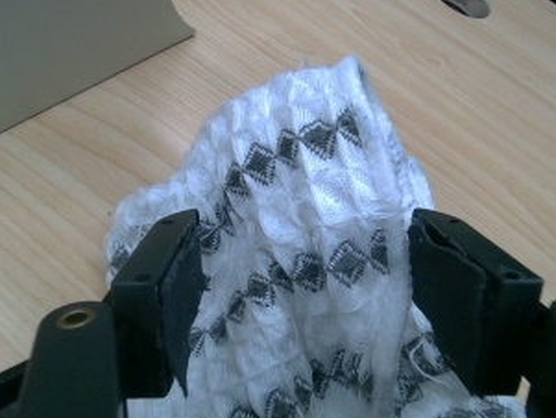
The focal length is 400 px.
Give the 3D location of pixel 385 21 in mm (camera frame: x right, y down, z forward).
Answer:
(70, -123, 264)

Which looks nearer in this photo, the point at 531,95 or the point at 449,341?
the point at 449,341

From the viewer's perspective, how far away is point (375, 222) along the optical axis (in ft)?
0.289

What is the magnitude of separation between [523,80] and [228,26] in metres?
0.201

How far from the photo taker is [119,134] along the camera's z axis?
0.167 m

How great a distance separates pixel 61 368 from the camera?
0.176 ft

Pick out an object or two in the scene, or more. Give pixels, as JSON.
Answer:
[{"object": "white cloth", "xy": [314, 200]}]

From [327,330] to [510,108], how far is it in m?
0.218

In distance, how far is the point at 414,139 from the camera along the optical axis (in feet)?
0.703

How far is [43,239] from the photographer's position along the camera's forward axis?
0.451 feet

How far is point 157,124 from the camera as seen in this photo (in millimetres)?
175

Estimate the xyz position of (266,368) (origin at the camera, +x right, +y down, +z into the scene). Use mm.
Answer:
(-3, 43, 108)

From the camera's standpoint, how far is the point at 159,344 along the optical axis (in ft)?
0.223

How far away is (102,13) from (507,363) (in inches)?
6.87

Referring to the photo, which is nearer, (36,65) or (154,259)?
(154,259)

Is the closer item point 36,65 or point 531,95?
point 36,65

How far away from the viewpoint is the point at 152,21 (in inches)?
7.05

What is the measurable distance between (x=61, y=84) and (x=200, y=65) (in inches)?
2.57
